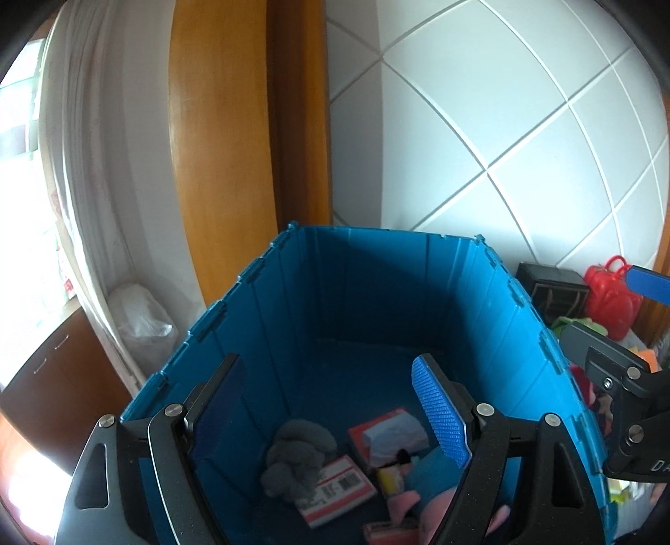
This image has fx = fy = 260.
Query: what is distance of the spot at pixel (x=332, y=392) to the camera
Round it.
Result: 52 cm.
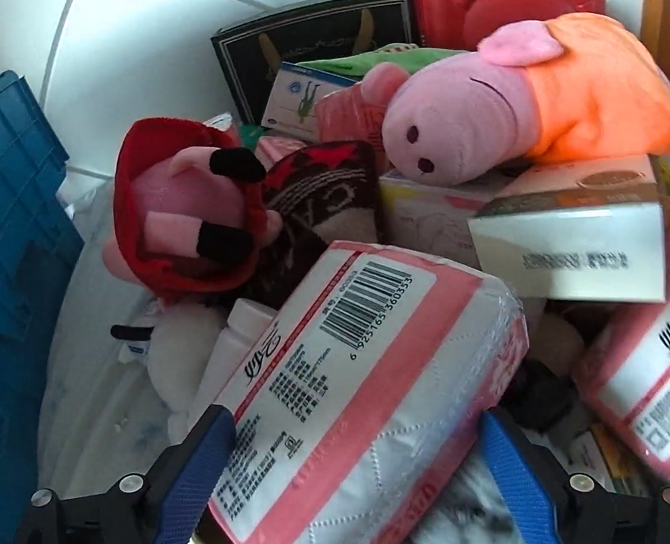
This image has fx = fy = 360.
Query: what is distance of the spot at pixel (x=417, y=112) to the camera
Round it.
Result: 14 cm.
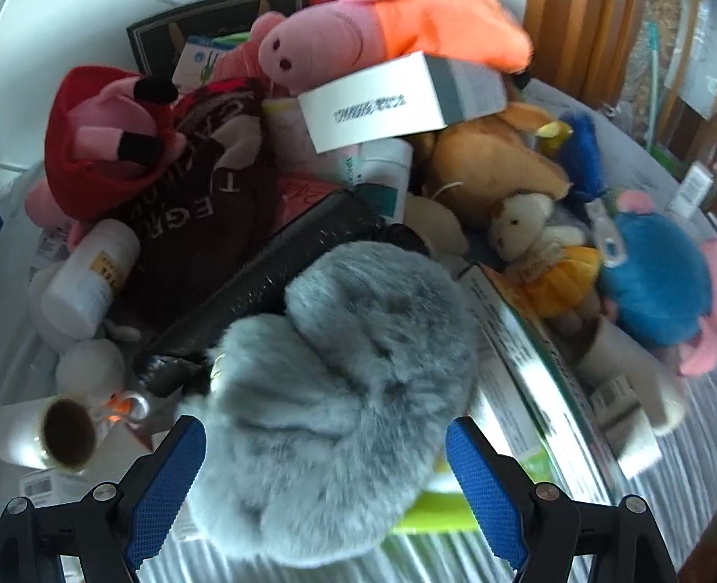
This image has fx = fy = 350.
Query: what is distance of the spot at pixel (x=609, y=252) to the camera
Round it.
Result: 18 cm.
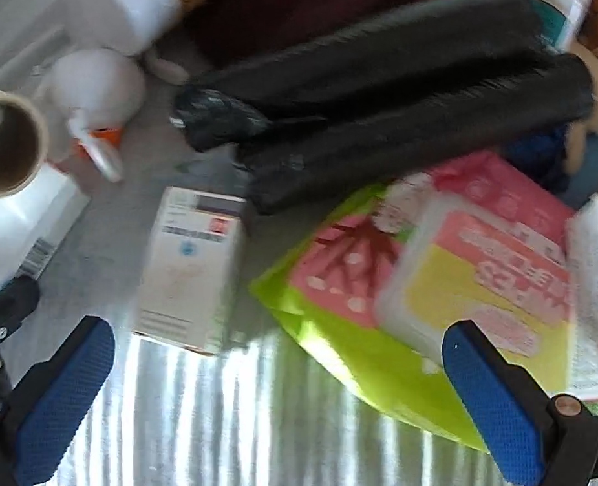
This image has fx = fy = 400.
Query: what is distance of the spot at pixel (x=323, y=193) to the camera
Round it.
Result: 15 cm.
